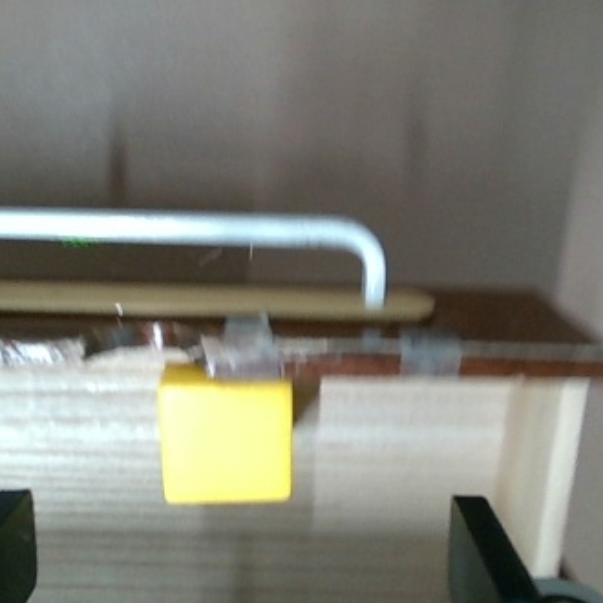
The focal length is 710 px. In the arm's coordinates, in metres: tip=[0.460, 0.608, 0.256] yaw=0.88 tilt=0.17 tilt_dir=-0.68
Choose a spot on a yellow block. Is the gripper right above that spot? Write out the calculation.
Yellow block: pixel (223, 426)
Where the gripper would land: (259, 373)
Error right in the picture ≈ -0.014 m
Error up in the picture ≈ -0.031 m
Picture right, in the arm's axes = (cos(yaw), sin(yaw)) = (cos(0.88), sin(0.88)) = (0.637, 0.771)
Picture up, in the arm's axes = (-sin(yaw), cos(yaw)) = (-0.771, 0.637)
Move = error right × picture right + error up × picture up = -0.014 × (0.637, 0.771) + (-0.031) × (-0.771, 0.637) = (0.015, -0.031) m
Goal = tip + move = (0.460, 0.608) + (0.015, -0.031) = (0.475, 0.577) m
Distance to move = √(0.015² + (-0.031)²) = 0.034 m
Lined up (within 0.02 m)? 0.034 ≥ 0.02, so no
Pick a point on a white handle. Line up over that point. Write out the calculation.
White handle: pixel (121, 225)
Where the gripper would land: (259, 373)
Error right in the picture ≈ -0.050 m
Error up in the picture ≈ 0.042 m
Picture right, in the arm's axes = (cos(yaw), sin(yaw)) = (cos(0.88), sin(0.88)) = (0.637, 0.771)
Picture up, in the arm's axes = (-sin(yaw), cos(yaw)) = (-0.771, 0.637)
Move = error right × picture right + error up × picture up = -0.050 × (0.637, 0.771) + 0.042 × (-0.771, 0.637) = (-0.064, -0.012) m
Goal = tip + move = (0.460, 0.608) + (-0.064, -0.012) = (0.396, 0.596) m
Distance to move = √((-0.064)² + (-0.012)²) = 0.065 m
Lined up before the move (within 0.02 m)? 0.065 ≥ 0.02, so no
